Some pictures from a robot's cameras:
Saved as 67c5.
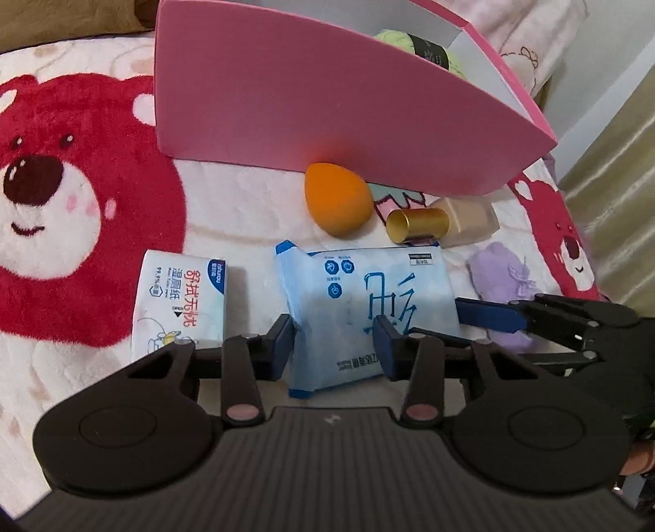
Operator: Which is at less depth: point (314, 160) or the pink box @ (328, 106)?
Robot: The pink box @ (328, 106).
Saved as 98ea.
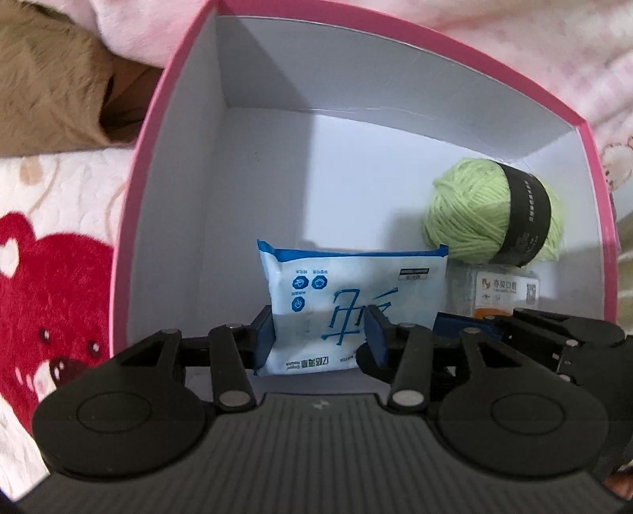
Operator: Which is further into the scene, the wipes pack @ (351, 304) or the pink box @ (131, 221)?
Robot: The wipes pack.
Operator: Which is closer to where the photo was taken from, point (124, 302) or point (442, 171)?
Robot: Point (124, 302).
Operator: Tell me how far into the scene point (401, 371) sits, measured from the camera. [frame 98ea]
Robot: Around 7.2 centimeters.
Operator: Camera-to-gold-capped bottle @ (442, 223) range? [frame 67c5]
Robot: Around 21.9 centimeters.
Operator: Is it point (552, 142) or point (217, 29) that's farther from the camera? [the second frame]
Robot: Point (552, 142).
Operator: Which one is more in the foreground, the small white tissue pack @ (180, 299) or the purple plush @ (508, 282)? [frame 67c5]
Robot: The small white tissue pack.
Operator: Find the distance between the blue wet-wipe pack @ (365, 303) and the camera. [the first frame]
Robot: Around 16.5 centimeters.
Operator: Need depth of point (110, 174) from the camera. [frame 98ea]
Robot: Around 17.5 centimeters.
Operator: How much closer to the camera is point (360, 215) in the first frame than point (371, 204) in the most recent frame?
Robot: 3.1 centimeters.
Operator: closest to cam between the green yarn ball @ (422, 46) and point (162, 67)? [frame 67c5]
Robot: Point (162, 67).
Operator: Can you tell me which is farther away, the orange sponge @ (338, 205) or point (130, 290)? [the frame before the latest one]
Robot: The orange sponge @ (338, 205).
